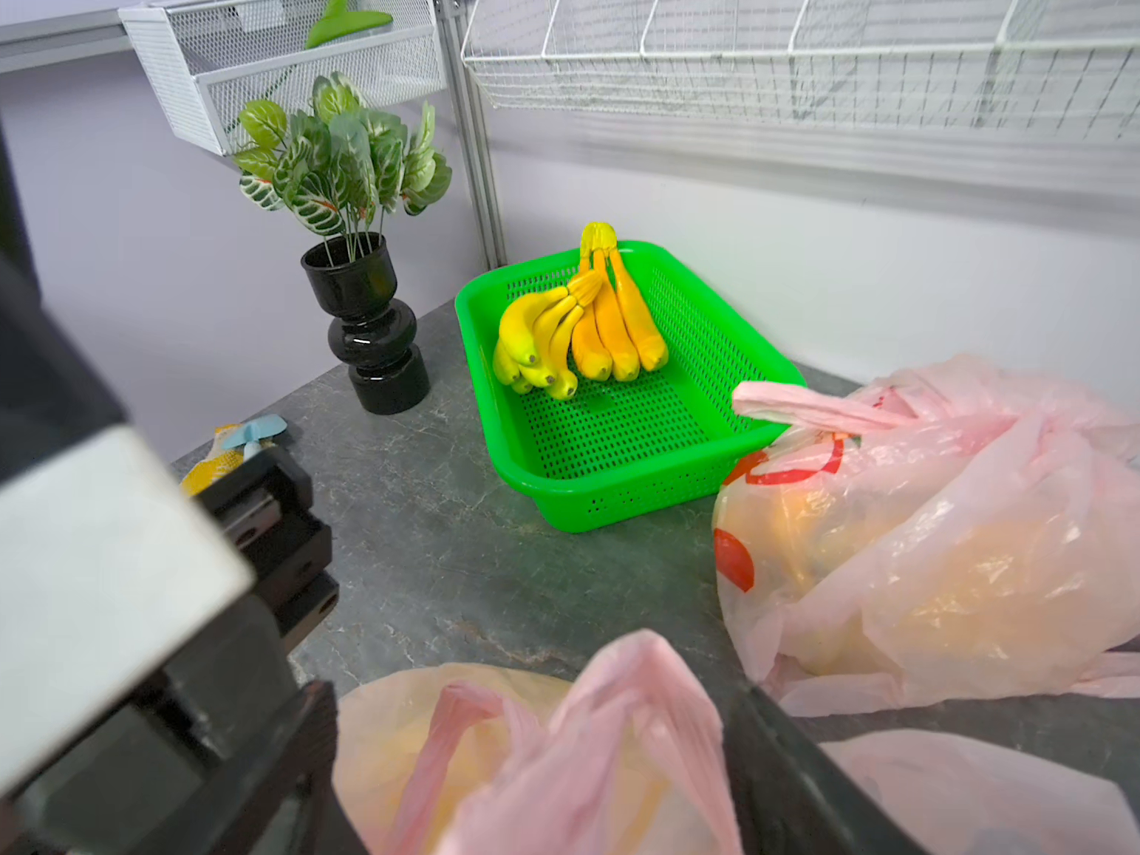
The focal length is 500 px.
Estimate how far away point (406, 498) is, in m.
0.510
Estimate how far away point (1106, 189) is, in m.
0.362
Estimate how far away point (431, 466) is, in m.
0.538
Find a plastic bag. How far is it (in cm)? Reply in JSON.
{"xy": [946, 546], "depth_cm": 24.9}
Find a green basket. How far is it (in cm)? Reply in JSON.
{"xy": [666, 420], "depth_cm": 53.1}
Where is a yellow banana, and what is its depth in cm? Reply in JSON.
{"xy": [641, 327], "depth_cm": 57.2}
